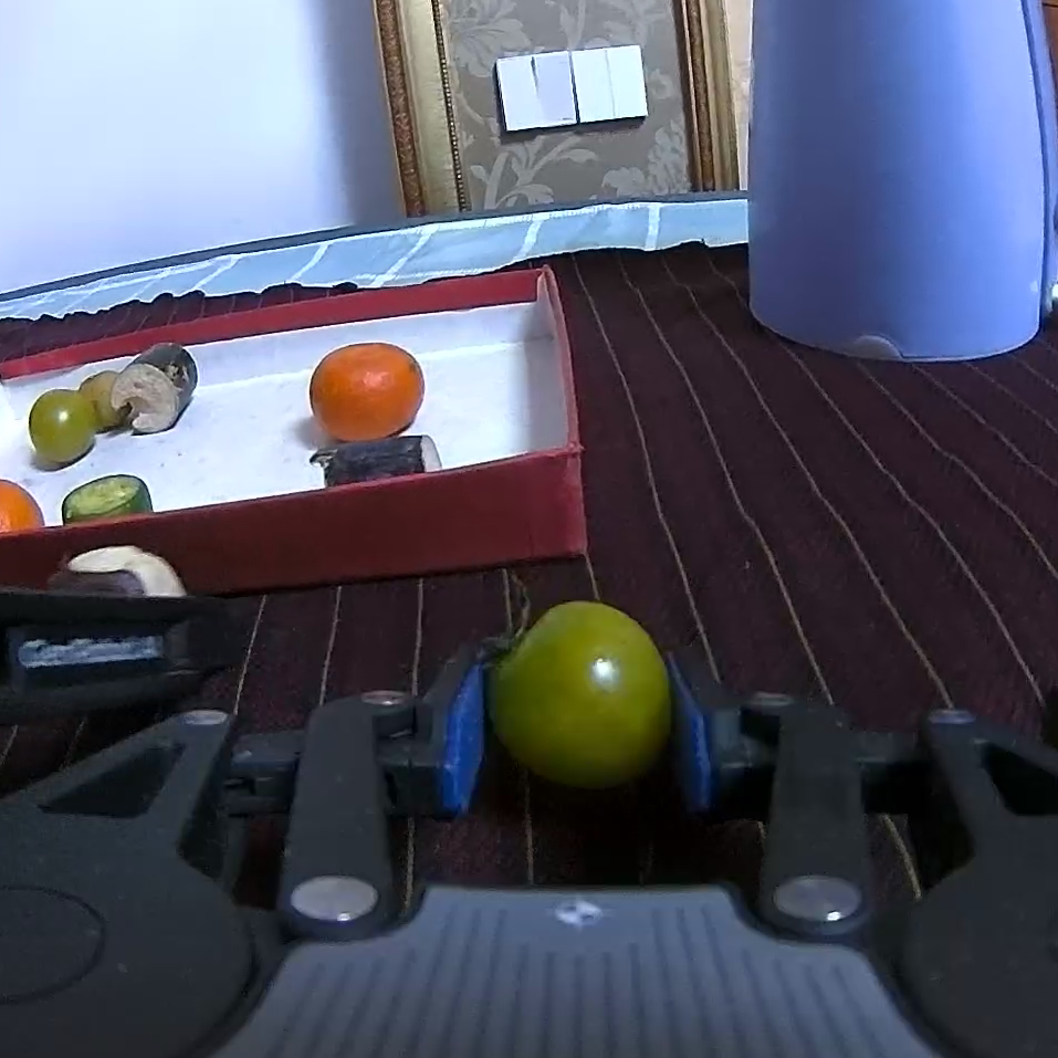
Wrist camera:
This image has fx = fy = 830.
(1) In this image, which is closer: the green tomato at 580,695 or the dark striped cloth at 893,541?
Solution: It looks like the green tomato is nearer.
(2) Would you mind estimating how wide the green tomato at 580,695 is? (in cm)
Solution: Approximately 2.9 cm.
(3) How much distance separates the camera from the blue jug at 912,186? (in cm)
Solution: Somewhere near 30.0 cm.
